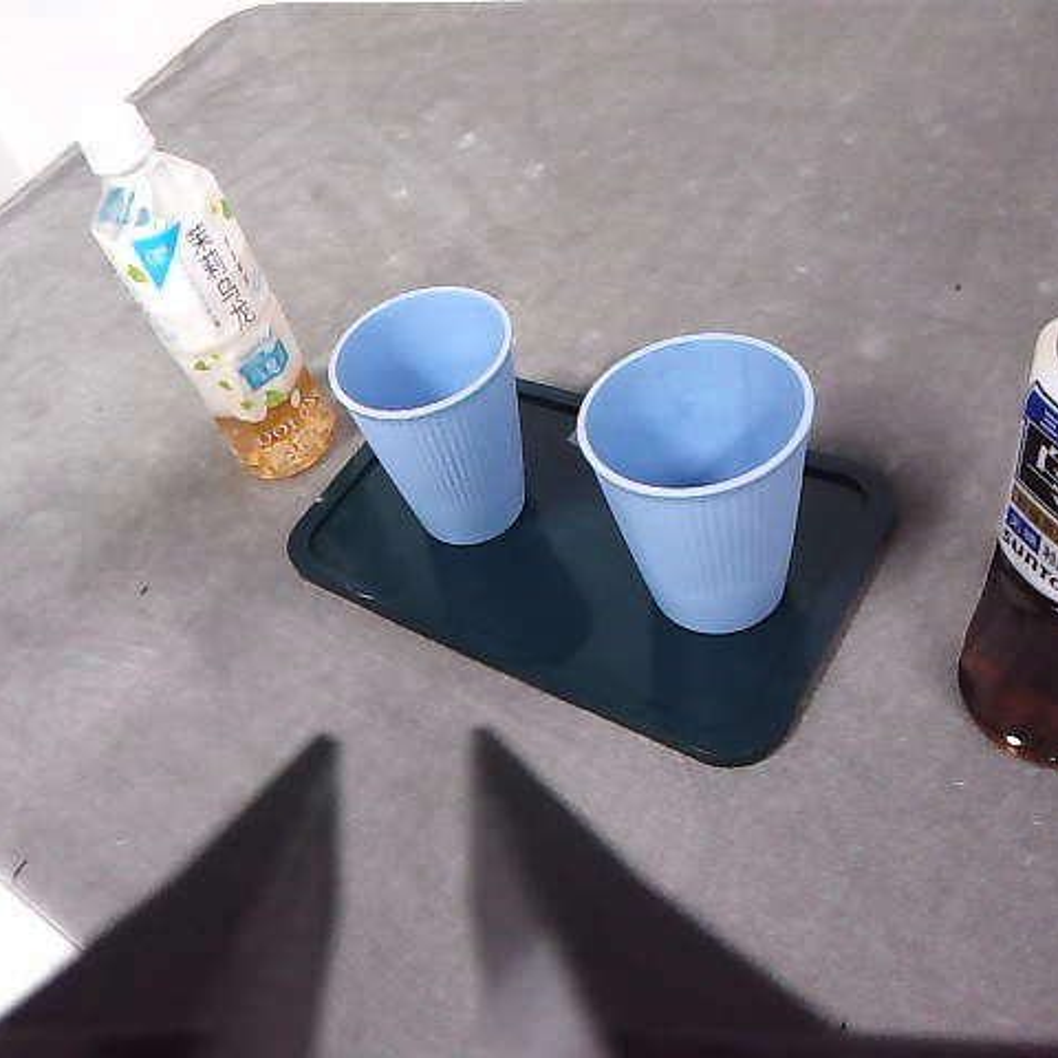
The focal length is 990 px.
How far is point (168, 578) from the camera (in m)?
0.547
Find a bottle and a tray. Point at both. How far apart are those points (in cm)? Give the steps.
Bottle: at (168, 232), depth ≈ 42.9 cm
Tray: at (545, 605), depth ≈ 45.4 cm
Difference in the image plane ≈ 23.3 cm
Depth difference = 45.4 - 42.9 = 2.5 cm
Distance = sqrt(difference in the image plane^2 + depth difference^2) = sqrt(23.3^2 + 2.5^2) = 23.4 cm
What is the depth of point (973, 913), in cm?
33.2
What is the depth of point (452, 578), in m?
0.481
